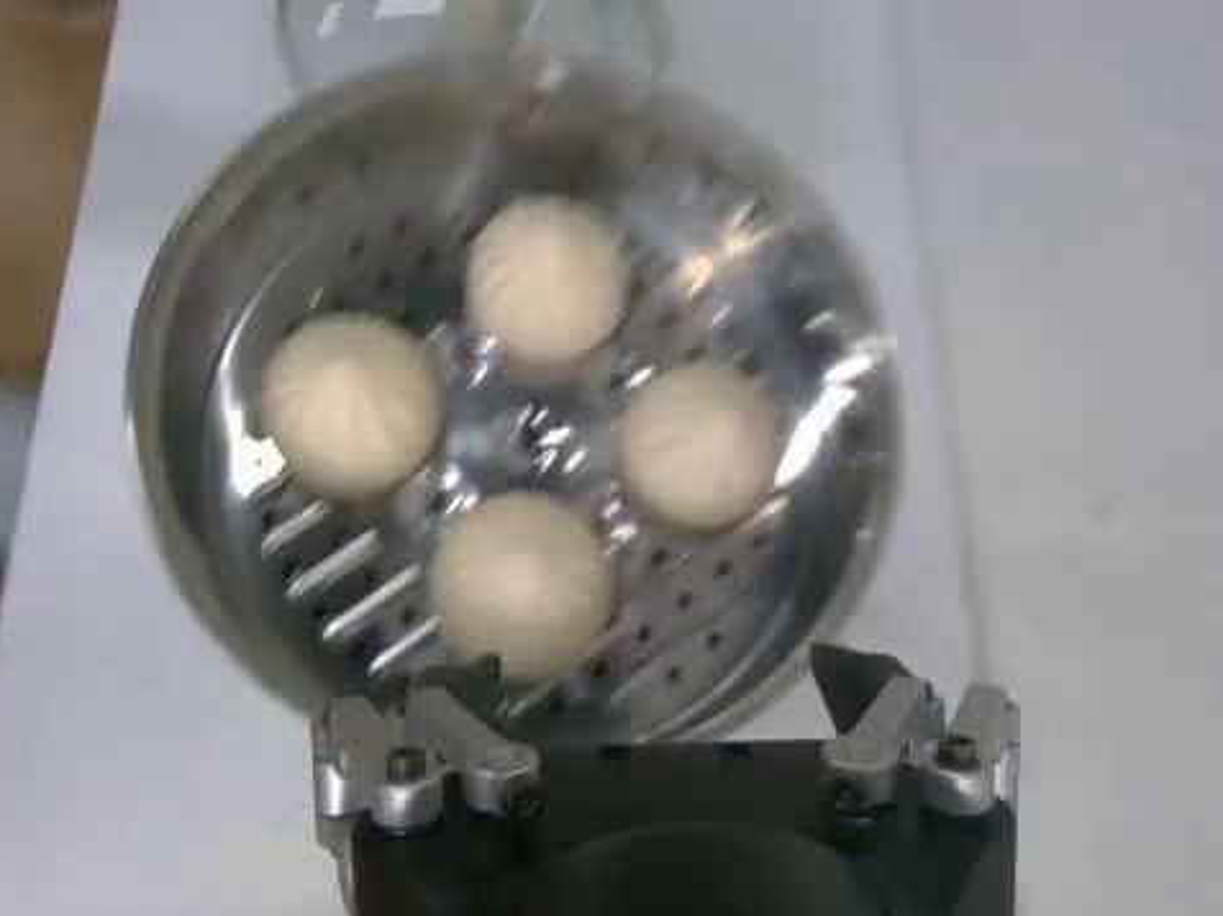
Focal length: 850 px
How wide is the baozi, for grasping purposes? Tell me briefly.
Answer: I'd say 72 mm.
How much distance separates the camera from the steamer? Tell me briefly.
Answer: About 319 mm.
